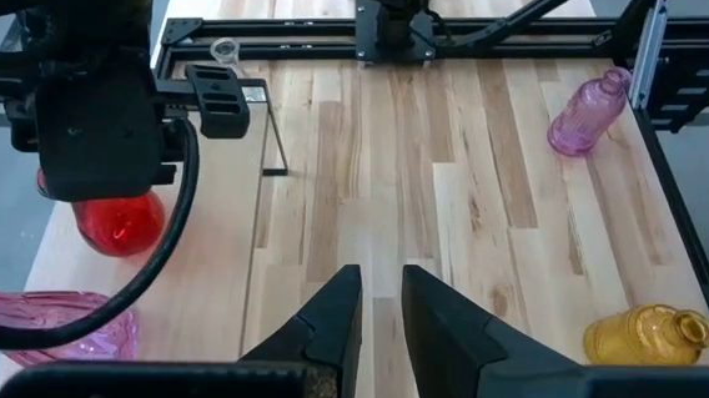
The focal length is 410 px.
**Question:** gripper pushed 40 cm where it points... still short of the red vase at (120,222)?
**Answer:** no

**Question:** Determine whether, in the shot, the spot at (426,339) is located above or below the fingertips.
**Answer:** below

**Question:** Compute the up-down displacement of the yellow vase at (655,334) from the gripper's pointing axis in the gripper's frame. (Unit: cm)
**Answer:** down: 17.8 cm

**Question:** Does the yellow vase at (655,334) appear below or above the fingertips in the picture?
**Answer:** below

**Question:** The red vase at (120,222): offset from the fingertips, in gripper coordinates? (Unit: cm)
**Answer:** left: 20.0 cm / down: 6.5 cm / forward: 21.2 cm

